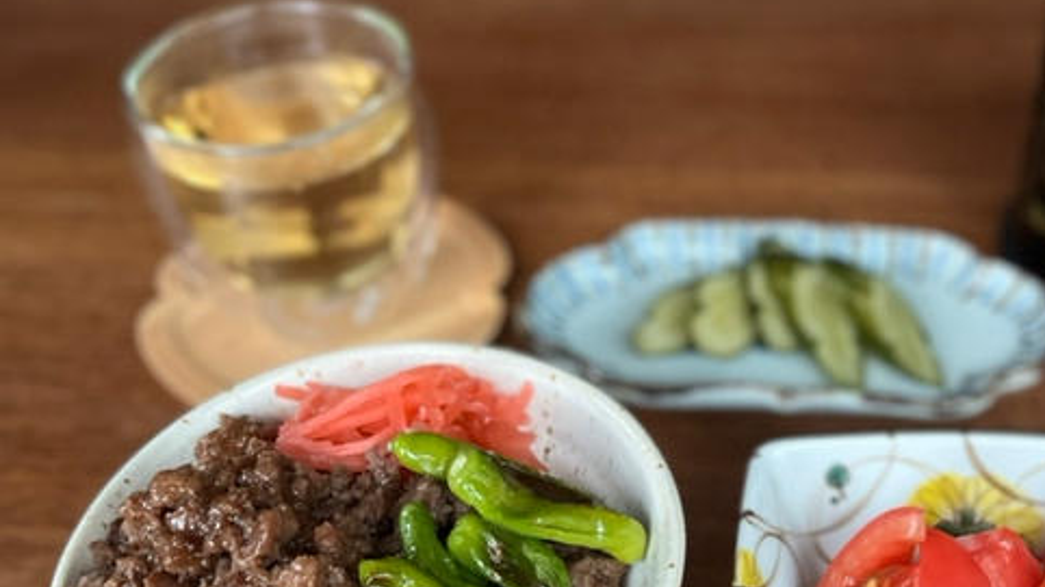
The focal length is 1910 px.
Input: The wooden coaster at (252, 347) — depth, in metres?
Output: 0.542 m.
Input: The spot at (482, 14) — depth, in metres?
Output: 0.696 m.
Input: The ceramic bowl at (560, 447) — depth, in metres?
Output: 0.457 m.
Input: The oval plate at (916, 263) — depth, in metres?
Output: 0.570 m.
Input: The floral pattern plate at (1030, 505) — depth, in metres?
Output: 0.466 m.
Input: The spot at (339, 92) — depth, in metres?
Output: 0.559 m.
